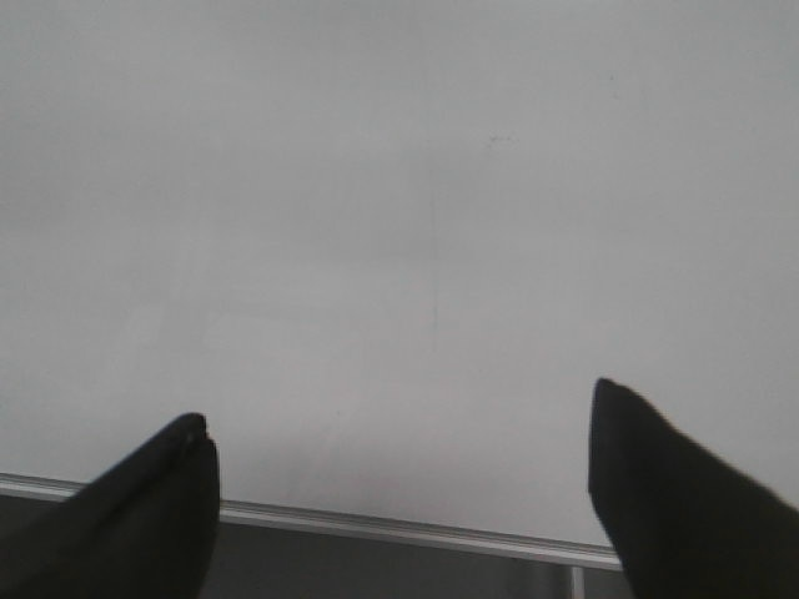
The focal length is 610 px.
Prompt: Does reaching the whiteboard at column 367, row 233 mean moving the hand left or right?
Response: From what I can see, left.

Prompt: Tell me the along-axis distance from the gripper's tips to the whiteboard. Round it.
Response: The whiteboard: 8 inches.

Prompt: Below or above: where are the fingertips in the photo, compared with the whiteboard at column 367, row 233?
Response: The fingertips appear below the whiteboard at column 367, row 233 in the photo.

